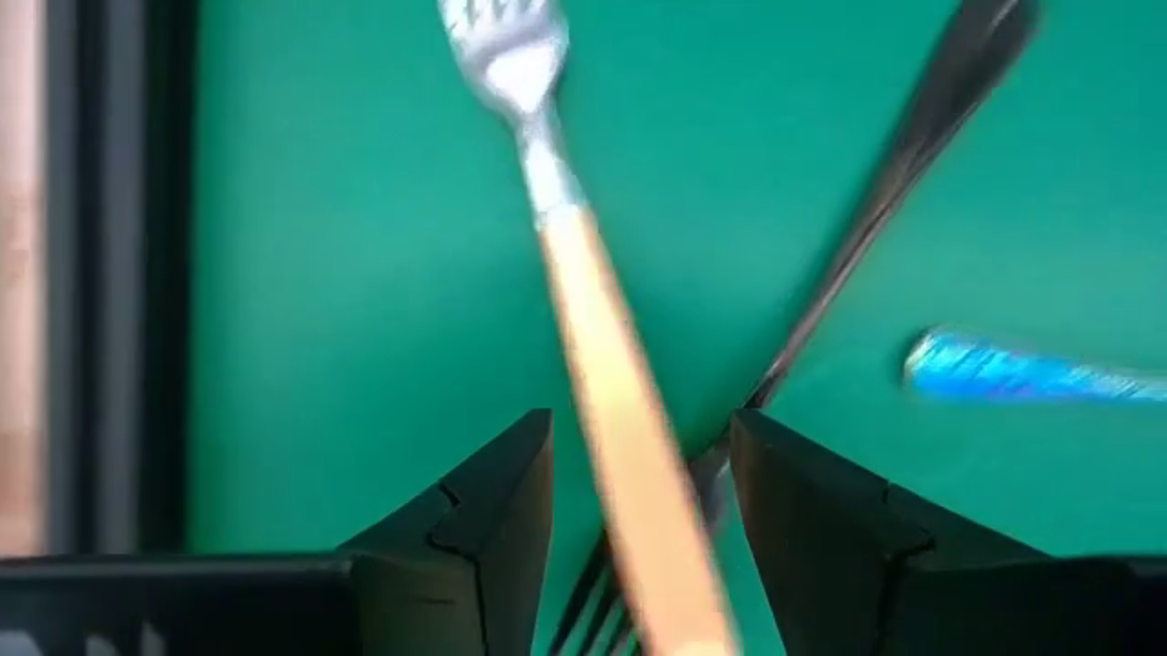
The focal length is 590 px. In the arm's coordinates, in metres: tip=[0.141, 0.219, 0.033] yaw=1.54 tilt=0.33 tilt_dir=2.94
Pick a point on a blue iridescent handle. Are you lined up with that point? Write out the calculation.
Blue iridescent handle: pixel (958, 367)
Going straight down, the gripper lands at: (620, 404)
Error right in the image: about 0.089 m
Error up in the image: about 0.009 m
Image right, in the arm's axes = (cos(yaw), sin(yaw)) = (cos(1.54), sin(1.54)) = (0.031, 1.000)
Image up, in the arm's axes = (-sin(yaw), cos(yaw)) = (-1.000, 0.031)
Move = error right * image right + error up * image up = 0.089 * (0.031, 1.000) + 0.009 * (-1.000, 0.031) = (-0.006, 0.089) m
Goal = tip + move = (0.141, 0.219) + (-0.006, 0.089) = (0.135, 0.308) m
Length of the move = sqrt((-0.006)^2 + 0.089^2) = 0.089 m
Lined up (within 0.02 m)? 0.089 >= 0.02, so no
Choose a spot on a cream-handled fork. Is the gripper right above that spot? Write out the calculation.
Cream-handled fork: pixel (507, 33)
Going straight down, the gripper lands at: (620, 404)
Error right in the image: about -0.027 m
Error up in the image: about 0.091 m
Image right, in the arm's axes = (cos(yaw), sin(yaw)) = (cos(1.54), sin(1.54)) = (0.031, 1.000)
Image up, in the arm's axes = (-sin(yaw), cos(yaw)) = (-1.000, 0.031)
Move = error right * image right + error up * image up = -0.027 * (0.031, 1.000) + 0.091 * (-1.000, 0.031) = (-0.092, -0.024) m
Goal = tip + move = (0.141, 0.219) + (-0.092, -0.024) = (0.049, 0.195) m
Length of the move = sqrt((-0.092)^2 + (-0.024)^2) = 0.095 m
Lined up (within 0.02 m)? 0.095 >= 0.02, so no
